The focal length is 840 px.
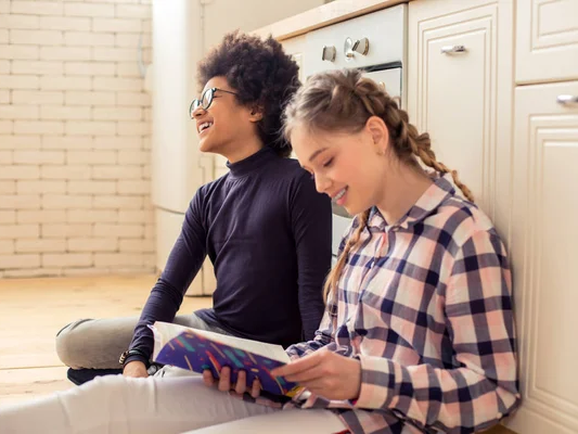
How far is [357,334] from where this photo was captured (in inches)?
57.7

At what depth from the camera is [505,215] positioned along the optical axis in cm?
166

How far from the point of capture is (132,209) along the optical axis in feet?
14.6

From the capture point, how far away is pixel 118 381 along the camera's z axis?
1.45 meters

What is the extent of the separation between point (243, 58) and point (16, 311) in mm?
2004

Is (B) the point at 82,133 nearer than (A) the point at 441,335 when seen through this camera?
No

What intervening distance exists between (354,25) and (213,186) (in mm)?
654

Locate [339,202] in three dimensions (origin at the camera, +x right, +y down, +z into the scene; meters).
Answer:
(0.09, -0.03, 1.47)

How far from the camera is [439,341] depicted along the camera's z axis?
53.5 inches

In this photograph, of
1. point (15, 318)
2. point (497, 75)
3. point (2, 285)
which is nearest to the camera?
point (497, 75)

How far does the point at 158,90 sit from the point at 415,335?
306 cm

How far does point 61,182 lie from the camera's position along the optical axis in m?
4.36

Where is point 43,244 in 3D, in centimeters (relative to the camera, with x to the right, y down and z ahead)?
(-127, 14, 436)

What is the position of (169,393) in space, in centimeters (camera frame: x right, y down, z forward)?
(-21, 31, 147)

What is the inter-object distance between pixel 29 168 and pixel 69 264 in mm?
532

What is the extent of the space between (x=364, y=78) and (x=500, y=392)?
58cm

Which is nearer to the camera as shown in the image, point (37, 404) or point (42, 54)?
point (37, 404)

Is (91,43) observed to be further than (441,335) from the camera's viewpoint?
Yes

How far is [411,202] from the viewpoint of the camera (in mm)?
1453

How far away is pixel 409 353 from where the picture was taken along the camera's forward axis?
4.49 ft

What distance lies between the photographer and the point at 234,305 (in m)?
2.00

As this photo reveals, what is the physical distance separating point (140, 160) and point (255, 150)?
2465 millimetres

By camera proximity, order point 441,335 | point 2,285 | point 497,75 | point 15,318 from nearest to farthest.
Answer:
point 441,335 → point 497,75 → point 15,318 → point 2,285
